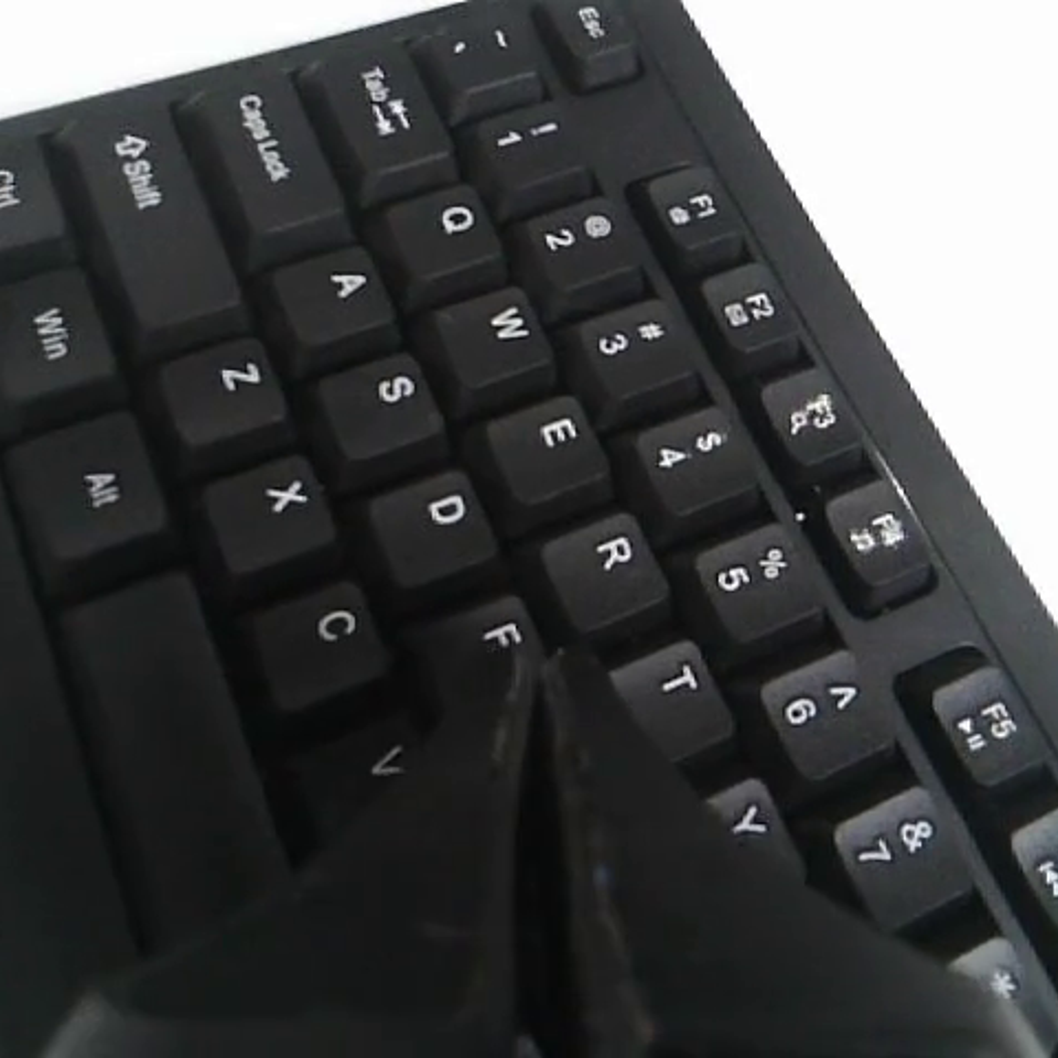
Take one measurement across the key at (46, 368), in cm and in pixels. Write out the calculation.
True span ~ 2.1 cm
Edges: (21, 283), (63, 425)
Span in pixels = sqrt((63 - 21)**2 + (425 - 283)**2) = 148 px
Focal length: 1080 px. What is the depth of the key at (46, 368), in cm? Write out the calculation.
Depth = focal length * true span / span in pixels = 1080 * 2.1 / 148 = 15.3 cm
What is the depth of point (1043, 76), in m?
0.210
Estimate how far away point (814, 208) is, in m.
0.195
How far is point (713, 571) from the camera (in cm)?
14.5
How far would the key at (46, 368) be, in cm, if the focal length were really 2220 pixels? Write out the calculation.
Depth = focal length * true span / span in pixels = 2220 * 2.1 / 148 = 31.5 cm
